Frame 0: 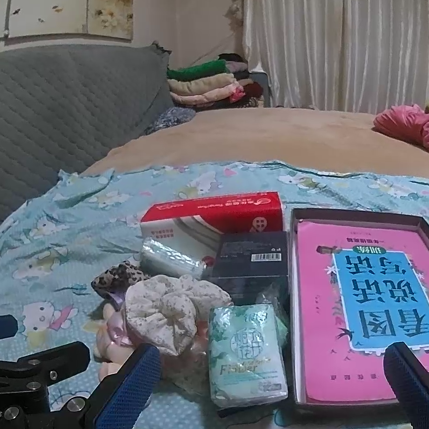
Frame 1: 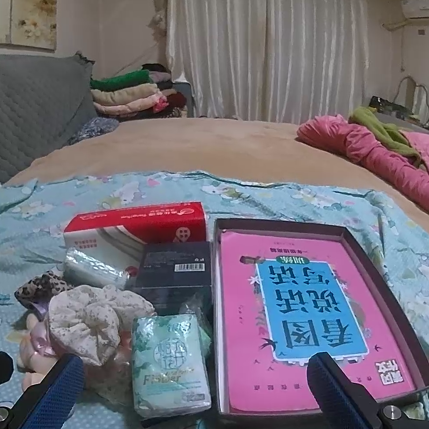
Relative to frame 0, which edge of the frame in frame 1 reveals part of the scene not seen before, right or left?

Right.

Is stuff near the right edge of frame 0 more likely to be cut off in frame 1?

No.

